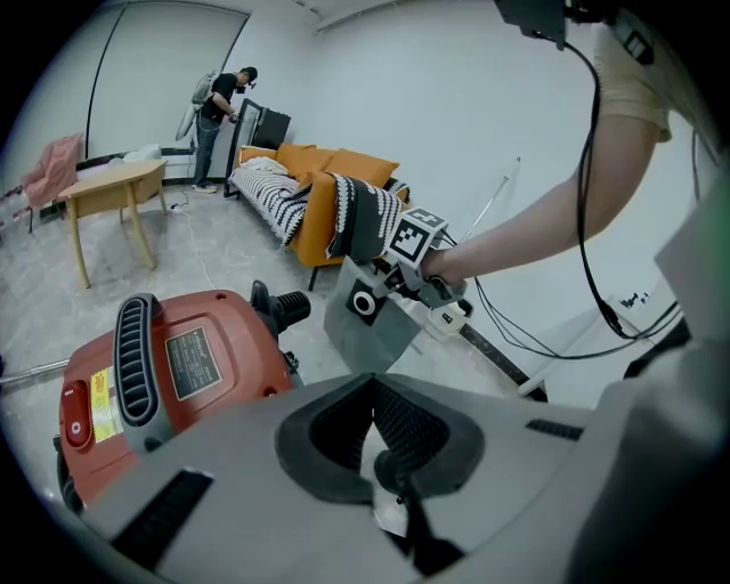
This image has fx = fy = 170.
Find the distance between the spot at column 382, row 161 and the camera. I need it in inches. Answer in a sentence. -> Relative to the camera, the spot at column 382, row 161 sits at a depth of 36 in.
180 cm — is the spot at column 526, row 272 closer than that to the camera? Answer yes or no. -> Yes.
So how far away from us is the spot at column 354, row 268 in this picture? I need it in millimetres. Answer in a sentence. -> The z-distance from the camera to the spot at column 354, row 268 is 425 mm.
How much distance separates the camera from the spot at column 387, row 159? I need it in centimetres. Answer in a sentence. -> The spot at column 387, row 159 has a depth from the camera of 108 cm.
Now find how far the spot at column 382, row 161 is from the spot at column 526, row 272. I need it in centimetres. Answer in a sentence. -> The distance separating the spot at column 526, row 272 and the spot at column 382, row 161 is roughly 106 cm.
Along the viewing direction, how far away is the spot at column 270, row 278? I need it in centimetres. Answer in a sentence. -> In camera coordinates, the spot at column 270, row 278 has a depth of 82 cm.
